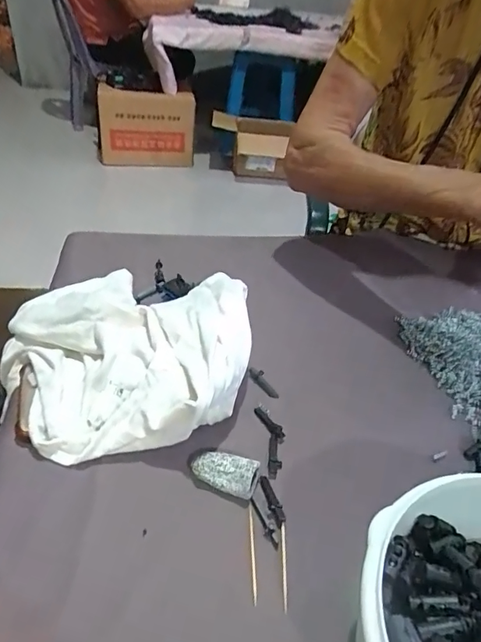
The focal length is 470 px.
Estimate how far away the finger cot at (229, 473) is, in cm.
32.9
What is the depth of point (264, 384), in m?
0.407
